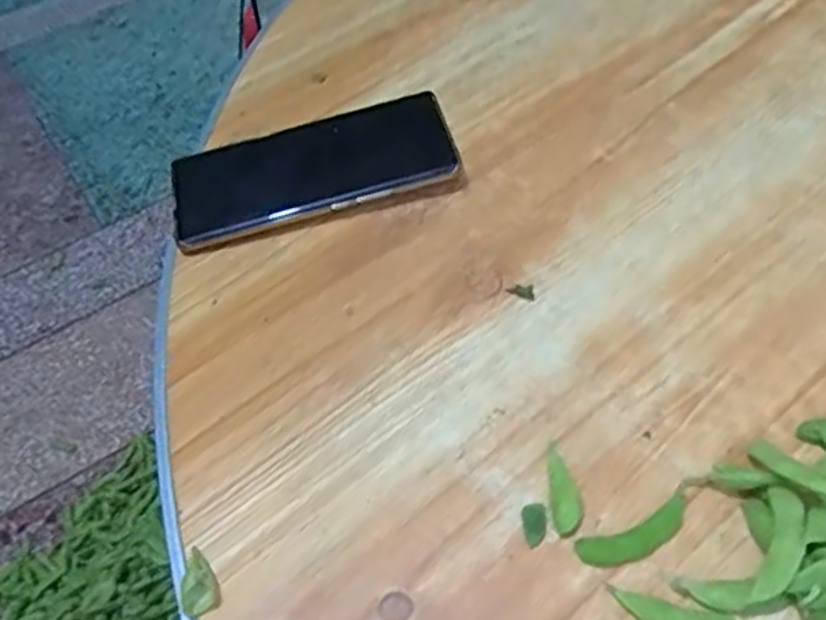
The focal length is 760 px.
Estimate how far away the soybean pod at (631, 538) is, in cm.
30.4
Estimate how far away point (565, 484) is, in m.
0.32
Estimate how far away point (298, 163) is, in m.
0.43
